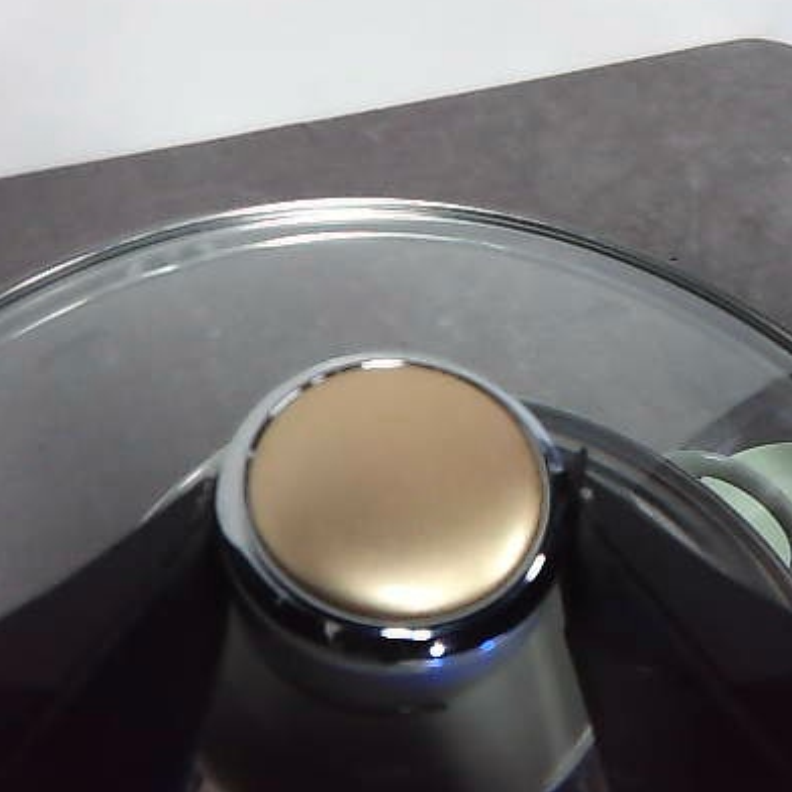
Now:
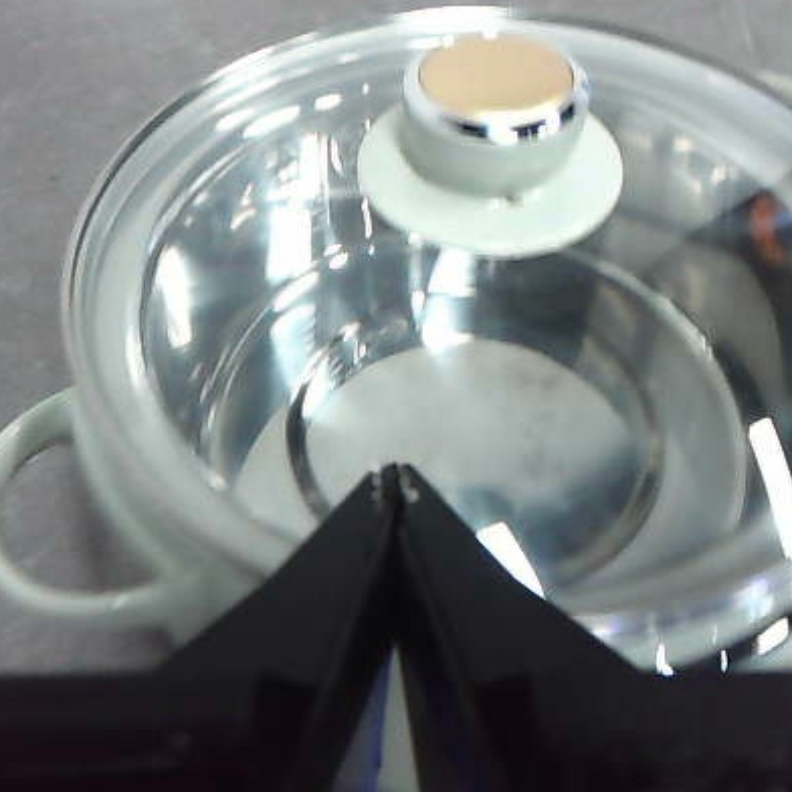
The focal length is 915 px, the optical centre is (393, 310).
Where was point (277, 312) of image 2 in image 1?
hidden
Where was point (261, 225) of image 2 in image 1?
hidden
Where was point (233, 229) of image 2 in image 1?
hidden
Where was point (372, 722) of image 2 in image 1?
on the gripper
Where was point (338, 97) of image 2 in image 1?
hidden
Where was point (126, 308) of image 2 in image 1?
hidden
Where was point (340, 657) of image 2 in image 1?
on the gripper
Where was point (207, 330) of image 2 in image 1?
hidden
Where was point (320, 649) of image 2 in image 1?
on the gripper
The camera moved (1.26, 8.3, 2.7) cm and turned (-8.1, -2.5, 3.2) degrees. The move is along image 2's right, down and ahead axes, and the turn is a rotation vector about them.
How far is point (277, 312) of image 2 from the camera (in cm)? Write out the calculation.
Same point in image 1: hidden, so can't triangulate
Depth ≈ 34.1 cm
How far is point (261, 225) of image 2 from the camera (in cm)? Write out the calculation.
Same point in image 1: hidden, so can't triangulate
Depth ≈ 32.9 cm
